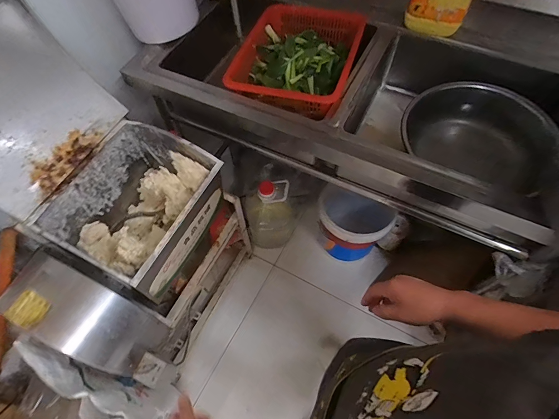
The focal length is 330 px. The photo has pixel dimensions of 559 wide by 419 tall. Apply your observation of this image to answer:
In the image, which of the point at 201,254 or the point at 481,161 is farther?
the point at 201,254

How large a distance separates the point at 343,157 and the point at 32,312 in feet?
2.609

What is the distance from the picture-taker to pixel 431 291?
49.8 cm

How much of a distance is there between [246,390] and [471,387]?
126.3cm

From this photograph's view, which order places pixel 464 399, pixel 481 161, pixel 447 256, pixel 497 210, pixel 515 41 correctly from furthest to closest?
pixel 447 256 → pixel 481 161 → pixel 515 41 → pixel 497 210 → pixel 464 399

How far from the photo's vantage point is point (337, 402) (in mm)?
470

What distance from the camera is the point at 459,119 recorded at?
3.226 feet

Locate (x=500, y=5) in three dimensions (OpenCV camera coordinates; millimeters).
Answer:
(577, -533, 886)

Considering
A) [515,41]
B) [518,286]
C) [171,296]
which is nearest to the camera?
[518,286]

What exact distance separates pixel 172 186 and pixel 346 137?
20.37 inches

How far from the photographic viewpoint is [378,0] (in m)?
1.084

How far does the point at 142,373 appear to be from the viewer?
2.905 feet

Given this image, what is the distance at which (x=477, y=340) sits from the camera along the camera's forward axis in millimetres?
321

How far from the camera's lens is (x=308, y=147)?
783mm

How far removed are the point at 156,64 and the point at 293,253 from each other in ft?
3.218

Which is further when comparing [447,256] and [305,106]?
[447,256]

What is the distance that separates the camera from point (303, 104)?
83.1 centimetres

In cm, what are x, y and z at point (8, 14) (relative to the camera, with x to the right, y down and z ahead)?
(-60.7, -43.6, 72.4)

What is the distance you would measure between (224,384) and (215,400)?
6.6 centimetres

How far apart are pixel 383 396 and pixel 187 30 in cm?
103.7

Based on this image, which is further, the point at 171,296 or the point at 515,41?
the point at 171,296

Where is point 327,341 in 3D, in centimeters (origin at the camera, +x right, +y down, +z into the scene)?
(19.1, 53.5, 132.8)

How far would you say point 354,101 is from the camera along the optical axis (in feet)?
2.741
